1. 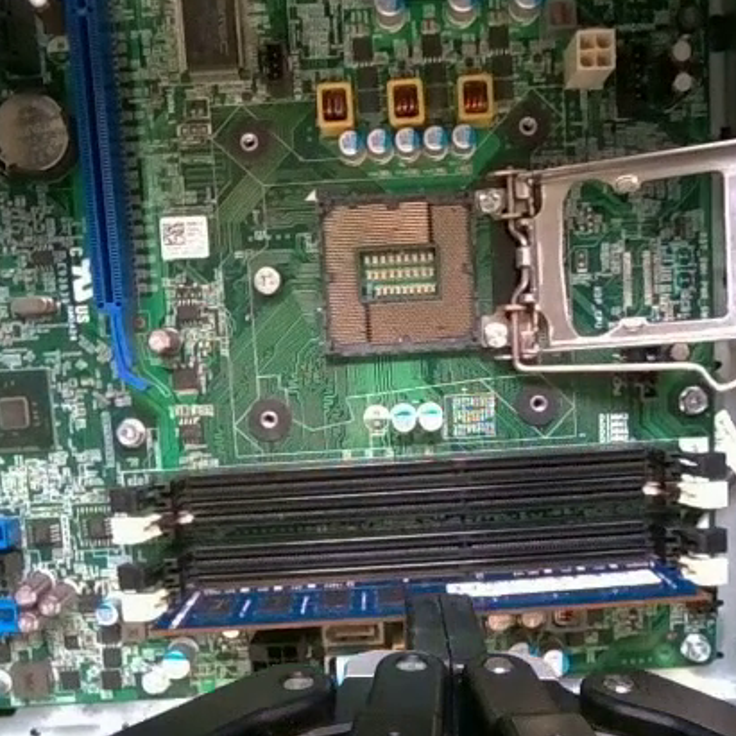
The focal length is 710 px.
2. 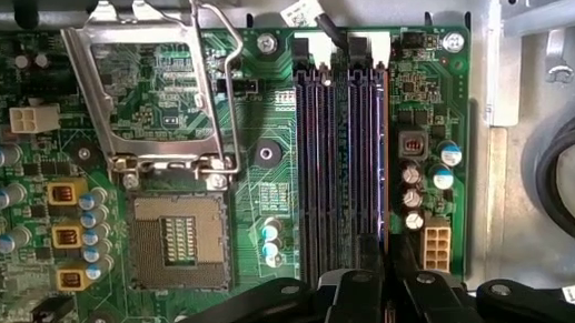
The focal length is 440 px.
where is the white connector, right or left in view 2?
Left.

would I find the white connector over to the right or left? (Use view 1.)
Right.

